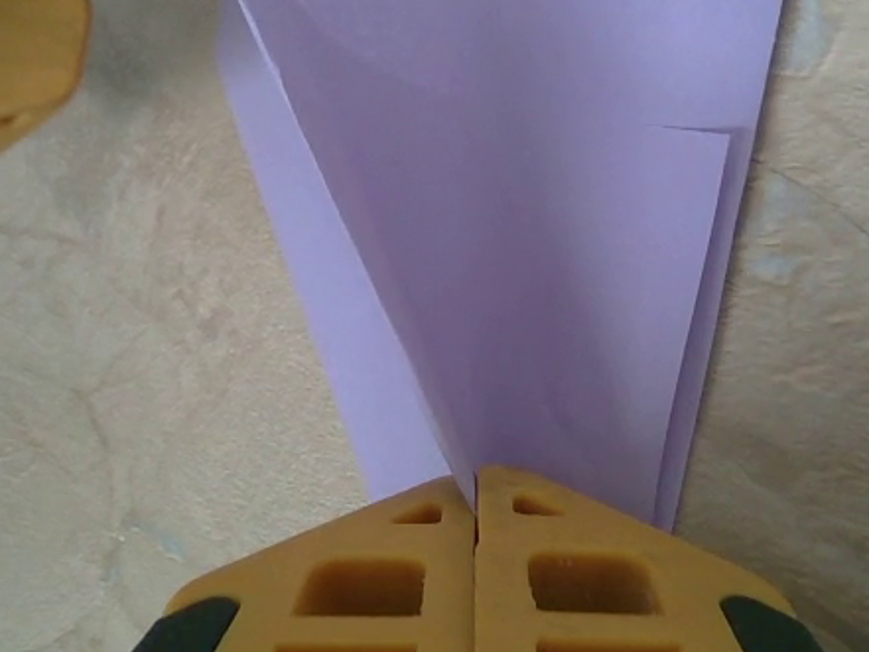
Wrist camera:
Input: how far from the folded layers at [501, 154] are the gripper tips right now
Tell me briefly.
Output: roughly 4.3 cm
